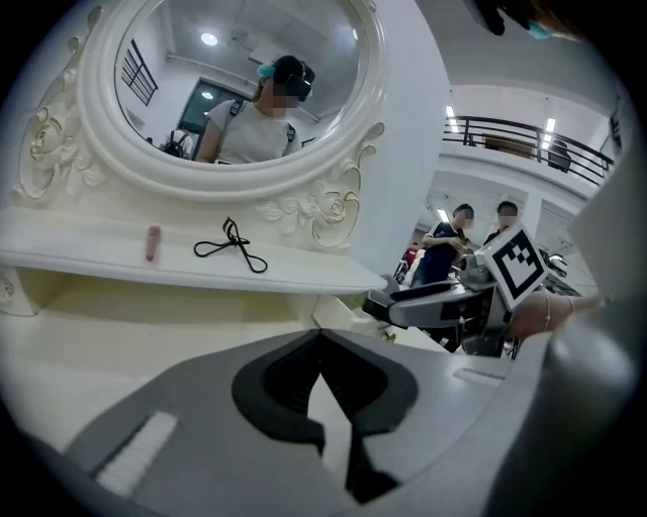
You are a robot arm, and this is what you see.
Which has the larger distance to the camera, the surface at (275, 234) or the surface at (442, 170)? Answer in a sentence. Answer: Of the pair the surface at (275, 234) and the surface at (442, 170), the one farther out is the surface at (442, 170).
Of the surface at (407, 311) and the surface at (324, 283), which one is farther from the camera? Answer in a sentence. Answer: Seen from the camera, of the surface at (324, 283) and the surface at (407, 311) the further one is the surface at (324, 283).
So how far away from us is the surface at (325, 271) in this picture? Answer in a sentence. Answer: In this image, the depth of the surface at (325, 271) is roughly 24.3 cm.
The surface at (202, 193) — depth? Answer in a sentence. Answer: In camera coordinates, the surface at (202, 193) has a depth of 15.9 cm.
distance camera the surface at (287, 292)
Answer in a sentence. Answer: The estimated depth of the surface at (287, 292) from the camera is 16.3 cm.
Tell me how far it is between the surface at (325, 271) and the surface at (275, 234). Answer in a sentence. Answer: The surface at (275, 234) lies at a distance from the surface at (325, 271) of about 10.7 cm.
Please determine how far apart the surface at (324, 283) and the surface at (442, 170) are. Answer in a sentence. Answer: The straight-line distance between the surface at (324, 283) and the surface at (442, 170) is 310.2 cm.
